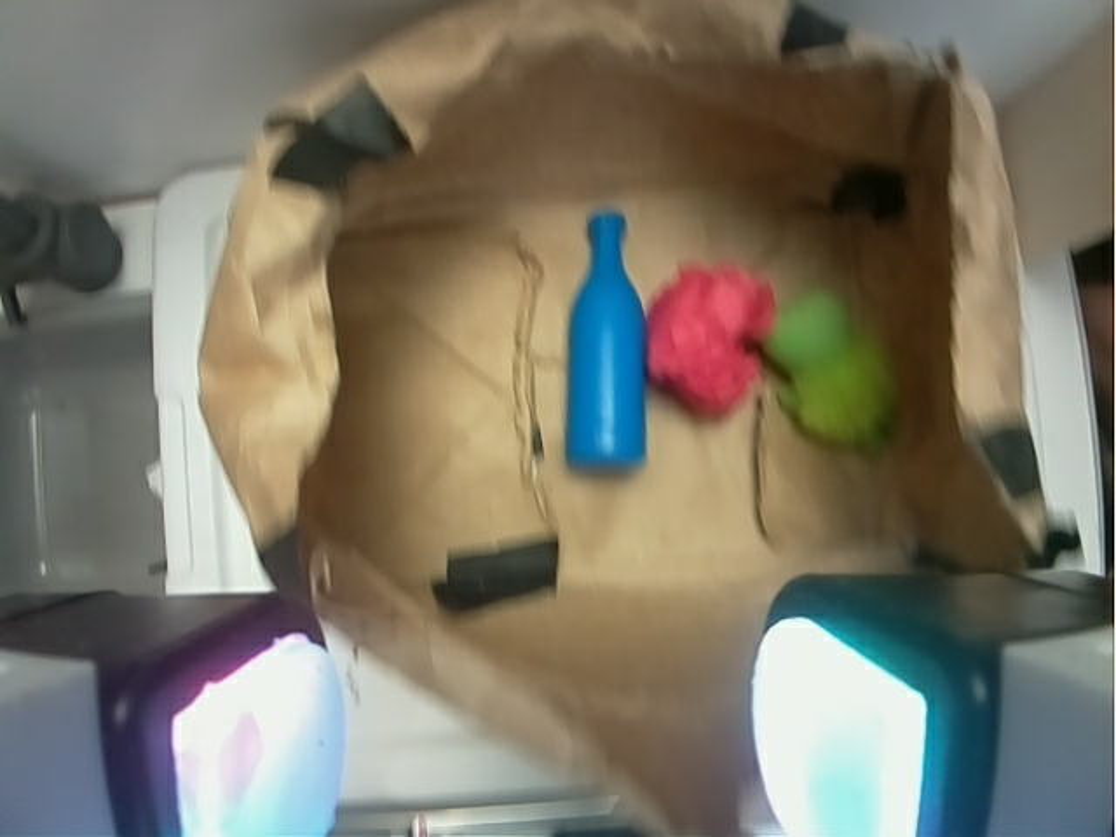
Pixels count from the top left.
### how wide the blue bottle is? In centimeters, please. A rough figure will do.
3

### What is the longest measurement of the blue bottle? In centimeters, please. A rough figure will do.
11

### I'm trying to figure out if the red paper ball or the paper bag is closer to the camera. Which?
paper bag

### Depth to the blue bottle, please. In centimeters, please. A rough figure will do.
23

### Compute the depth of the green fuzzy toy in camera coordinates. In centimeters, please. A rough figure will do.
23

